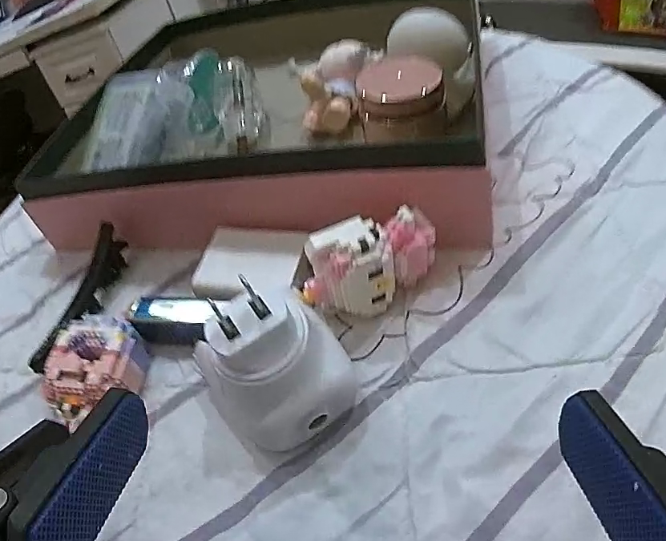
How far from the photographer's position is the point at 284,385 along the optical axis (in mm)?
160

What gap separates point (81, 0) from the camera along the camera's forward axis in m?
0.984

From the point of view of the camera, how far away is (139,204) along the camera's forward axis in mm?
247

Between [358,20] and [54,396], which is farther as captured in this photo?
[358,20]

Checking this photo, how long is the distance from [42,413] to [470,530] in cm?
20.3

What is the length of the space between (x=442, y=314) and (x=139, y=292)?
6.27 inches

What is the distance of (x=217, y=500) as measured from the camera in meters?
0.168

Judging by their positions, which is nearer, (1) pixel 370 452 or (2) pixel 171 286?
(1) pixel 370 452

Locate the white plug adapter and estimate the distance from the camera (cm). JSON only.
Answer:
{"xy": [280, 380], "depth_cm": 15.9}

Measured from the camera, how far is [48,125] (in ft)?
6.919

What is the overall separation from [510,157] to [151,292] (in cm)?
20.6

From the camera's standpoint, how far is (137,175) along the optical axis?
0.764 ft

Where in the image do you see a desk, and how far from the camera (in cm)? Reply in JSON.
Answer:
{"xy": [71, 27], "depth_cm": 97.1}

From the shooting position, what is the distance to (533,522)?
136 mm

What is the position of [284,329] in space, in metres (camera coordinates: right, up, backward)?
(-0.015, -0.019, -0.158)

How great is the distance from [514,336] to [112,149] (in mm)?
243

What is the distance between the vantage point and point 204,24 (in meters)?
0.394

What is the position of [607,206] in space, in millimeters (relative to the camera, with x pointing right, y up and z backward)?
(134, 31, -213)

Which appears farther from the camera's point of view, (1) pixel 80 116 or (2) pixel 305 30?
(2) pixel 305 30
